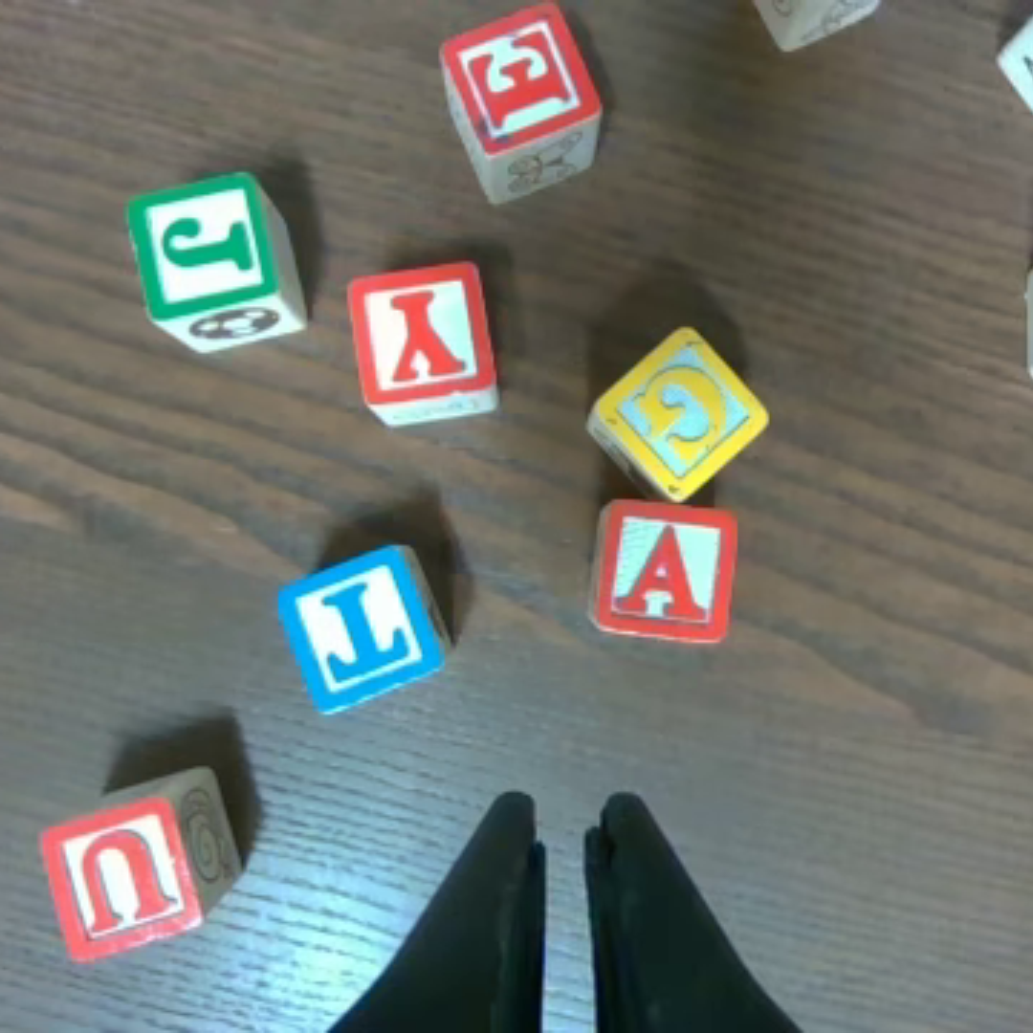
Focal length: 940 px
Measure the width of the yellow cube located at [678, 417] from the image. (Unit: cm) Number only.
3.3
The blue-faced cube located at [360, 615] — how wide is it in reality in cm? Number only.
3.3
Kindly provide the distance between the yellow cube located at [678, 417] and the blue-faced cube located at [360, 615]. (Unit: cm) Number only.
8.5
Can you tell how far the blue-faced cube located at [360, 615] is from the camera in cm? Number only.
20.9
